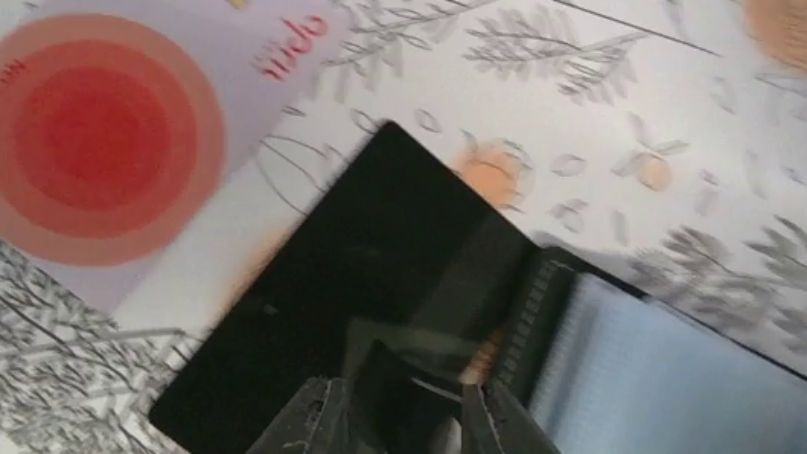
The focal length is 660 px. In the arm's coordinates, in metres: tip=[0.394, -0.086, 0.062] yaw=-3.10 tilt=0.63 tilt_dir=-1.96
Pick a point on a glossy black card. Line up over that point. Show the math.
Glossy black card: at (395, 267)
Going straight down, the gripper lands at: (336, 362)
Error right in the picture ≈ 0.014 m
Error up in the picture ≈ 0.021 m
Picture right, in the arm's axes = (cos(yaw), sin(yaw)) = (cos(-3.10), sin(-3.10)) = (-0.999, -0.042)
Picture up, in the arm's axes = (-sin(yaw), cos(yaw)) = (0.042, -0.999)
Move = error right × picture right + error up × picture up = 0.014 × (-0.999, -0.042) + 0.021 × (0.042, -0.999) = (-0.013, -0.022) m
New position = tip + move = (0.394, -0.086) + (-0.013, -0.022) = (0.381, -0.108) m
Distance to move = √((-0.013)² + (-0.022)²) = 0.026 m
Lined up before the move (within 0.02 m)? 0.026 ≥ 0.02, so no
